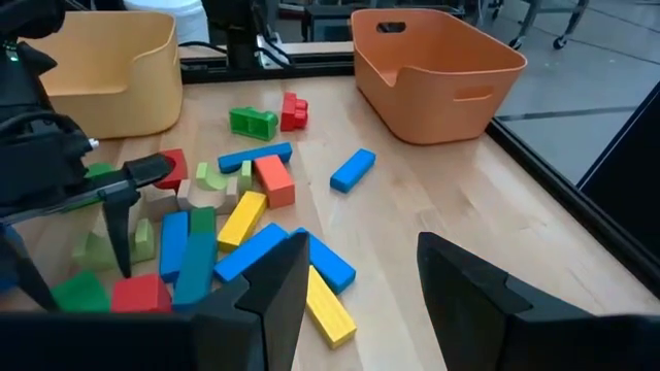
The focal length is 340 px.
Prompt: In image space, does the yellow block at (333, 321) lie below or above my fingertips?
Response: The yellow block at (333, 321) appears below the fingertips in the image.

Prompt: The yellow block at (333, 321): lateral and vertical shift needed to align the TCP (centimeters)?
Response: Go 1.0 centimetres left and 14.3 centimetres down.

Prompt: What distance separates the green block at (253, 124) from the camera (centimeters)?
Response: 47.2 centimetres or so.

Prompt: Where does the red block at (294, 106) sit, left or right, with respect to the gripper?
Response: Pretty sure it's left.

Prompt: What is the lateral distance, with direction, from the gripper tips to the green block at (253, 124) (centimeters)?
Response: Just about 12.3 centimetres left.

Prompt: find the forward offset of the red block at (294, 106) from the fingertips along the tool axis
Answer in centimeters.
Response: Around 41.0 centimetres forward.

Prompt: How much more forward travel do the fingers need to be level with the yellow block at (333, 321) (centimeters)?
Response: Estimated 12.2 centimetres.

